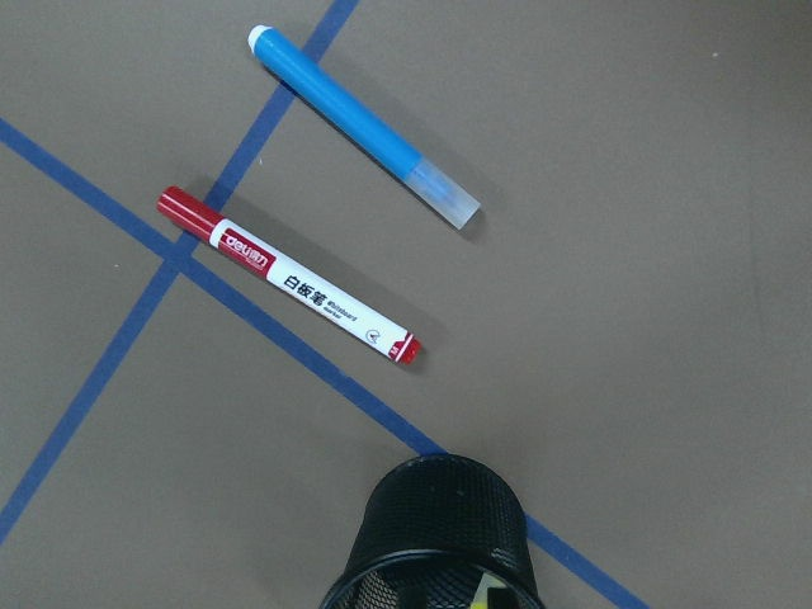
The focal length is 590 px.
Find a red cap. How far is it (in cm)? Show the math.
Pixel: (179, 206)
Edges: (161, 194), (212, 228)
Span in the image = √((212 − 161)² + (228 − 194)²) = 61 px
Physical span ≈ 3.0 cm
Distance from the camera = focal length × physical span ÷ span in the image = 590 × 3.0 ÷ 61 = 29.0 cm
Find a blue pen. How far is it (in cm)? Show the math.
Pixel: (269, 45)
Edges: (251, 31), (469, 217)
Span in the image = √((469 − 251)² + (217 − 31)²) = 287 px
Physical span ≈ 13.3 cm
Distance from the camera = focal length × physical span ÷ span in the image = 590 × 13.3 ÷ 287 = 27.3 cm
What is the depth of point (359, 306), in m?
0.280
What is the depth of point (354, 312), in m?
0.278
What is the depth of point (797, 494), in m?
0.278
